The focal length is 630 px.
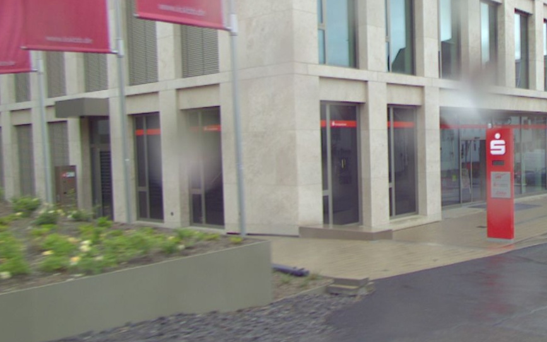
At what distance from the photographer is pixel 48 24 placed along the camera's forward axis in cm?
902

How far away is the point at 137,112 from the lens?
64.9 ft

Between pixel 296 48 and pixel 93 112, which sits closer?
pixel 296 48

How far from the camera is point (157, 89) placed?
18.6 m

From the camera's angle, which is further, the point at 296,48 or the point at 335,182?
the point at 335,182

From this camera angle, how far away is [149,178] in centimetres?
1966

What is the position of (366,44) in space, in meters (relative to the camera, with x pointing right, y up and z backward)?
(2.48, 3.23, -16.44)

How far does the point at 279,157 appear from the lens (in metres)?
15.0

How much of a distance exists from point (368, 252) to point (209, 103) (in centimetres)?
740

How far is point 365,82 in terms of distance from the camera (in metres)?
16.4

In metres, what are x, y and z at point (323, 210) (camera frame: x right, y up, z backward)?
(1.23, -0.92, -15.16)

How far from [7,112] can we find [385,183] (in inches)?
637

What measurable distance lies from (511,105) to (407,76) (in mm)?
7072

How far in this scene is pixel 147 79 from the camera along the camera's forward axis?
19.3 meters

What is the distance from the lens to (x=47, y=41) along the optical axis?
29.6 ft

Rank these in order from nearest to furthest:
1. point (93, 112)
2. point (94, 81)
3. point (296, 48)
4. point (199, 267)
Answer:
point (199, 267) → point (296, 48) → point (93, 112) → point (94, 81)

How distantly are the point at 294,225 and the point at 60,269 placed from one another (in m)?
9.58

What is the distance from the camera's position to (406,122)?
18157 millimetres

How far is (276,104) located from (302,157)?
1395 mm

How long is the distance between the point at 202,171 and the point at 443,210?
8.61 metres

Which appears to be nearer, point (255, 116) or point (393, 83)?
point (255, 116)

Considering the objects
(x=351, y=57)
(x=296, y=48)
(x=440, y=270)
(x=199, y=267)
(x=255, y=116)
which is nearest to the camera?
(x=199, y=267)

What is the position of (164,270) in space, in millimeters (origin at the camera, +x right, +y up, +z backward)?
(-961, -864, -5820)
